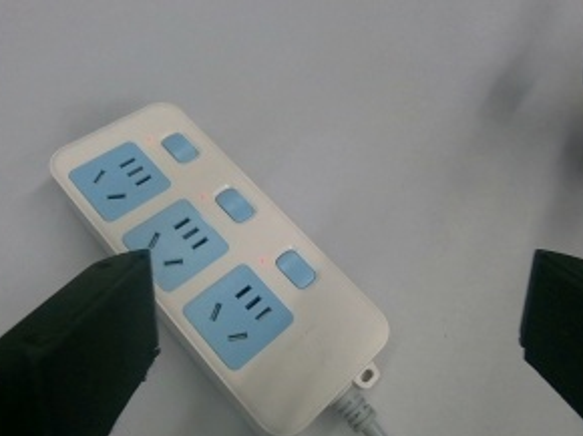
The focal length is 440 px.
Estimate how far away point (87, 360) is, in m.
0.069
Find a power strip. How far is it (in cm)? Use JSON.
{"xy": [316, 352], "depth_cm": 17.8}
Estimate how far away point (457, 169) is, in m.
0.279
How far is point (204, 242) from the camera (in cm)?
19.2
